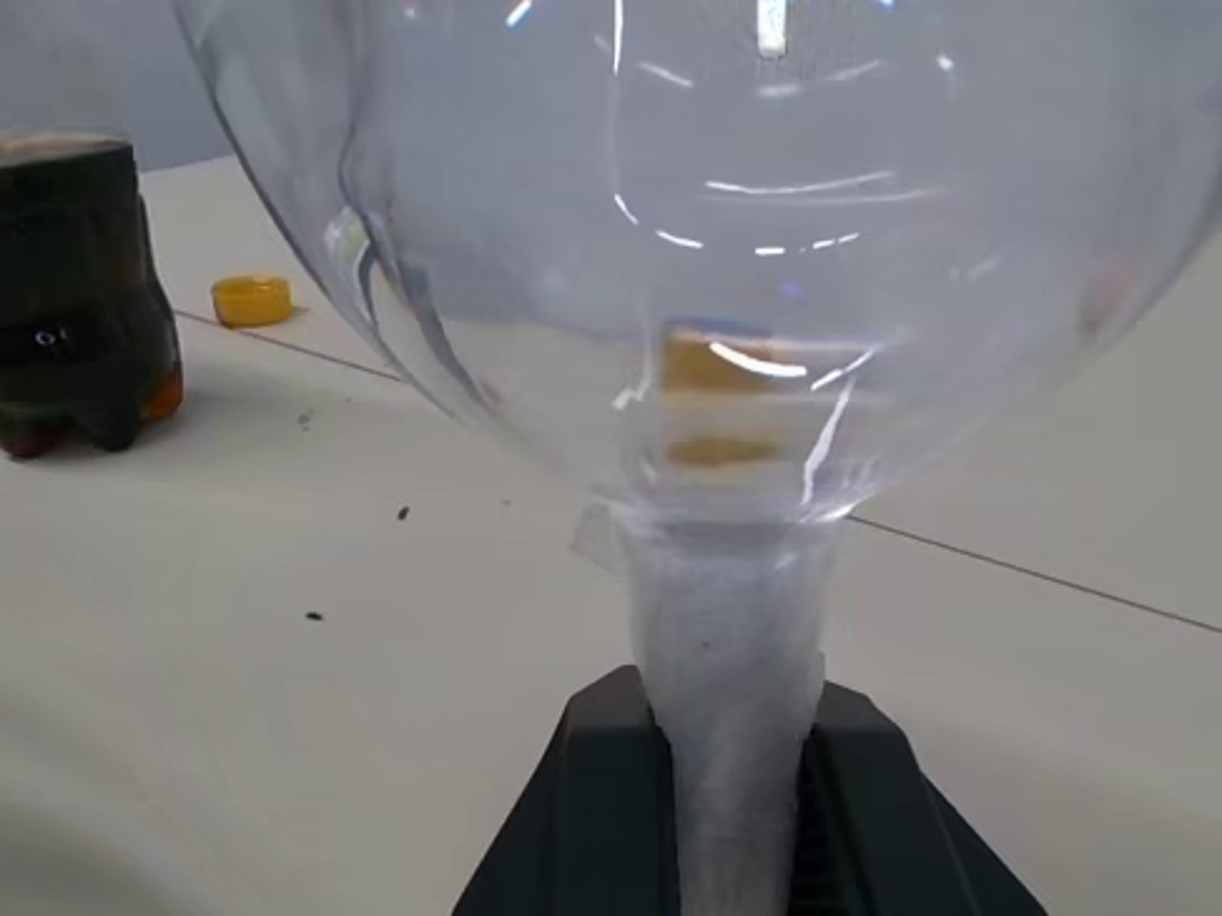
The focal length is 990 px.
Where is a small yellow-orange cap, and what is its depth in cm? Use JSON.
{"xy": [257, 297], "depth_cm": 38.7}
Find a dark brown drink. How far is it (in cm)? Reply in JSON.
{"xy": [43, 289], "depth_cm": 27.1}
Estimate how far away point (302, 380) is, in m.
0.35
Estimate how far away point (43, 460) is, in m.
0.30
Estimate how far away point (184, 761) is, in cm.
18.4
